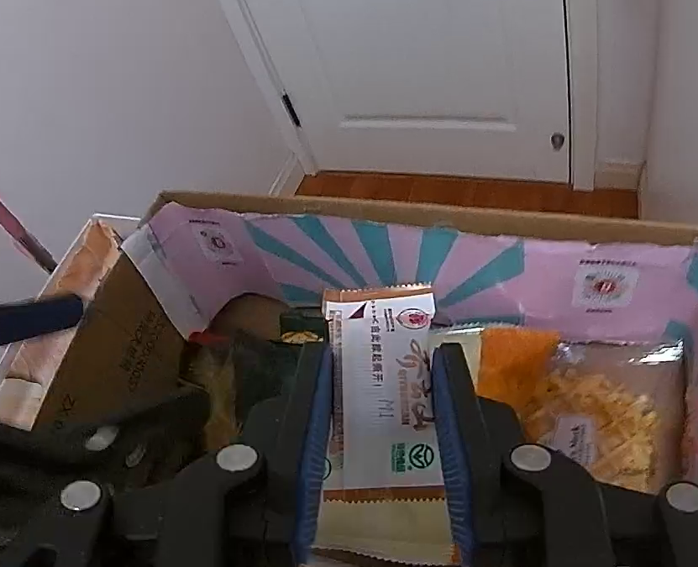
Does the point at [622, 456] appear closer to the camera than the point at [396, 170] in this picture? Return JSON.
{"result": true}
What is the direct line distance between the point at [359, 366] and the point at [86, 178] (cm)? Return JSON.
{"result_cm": 97.7}
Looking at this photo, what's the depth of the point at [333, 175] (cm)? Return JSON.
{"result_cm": 156.4}
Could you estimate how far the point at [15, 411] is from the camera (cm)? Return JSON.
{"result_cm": 37.0}
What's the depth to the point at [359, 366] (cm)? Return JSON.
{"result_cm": 12.6}
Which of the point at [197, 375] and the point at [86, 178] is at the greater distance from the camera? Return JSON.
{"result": "point at [86, 178]"}
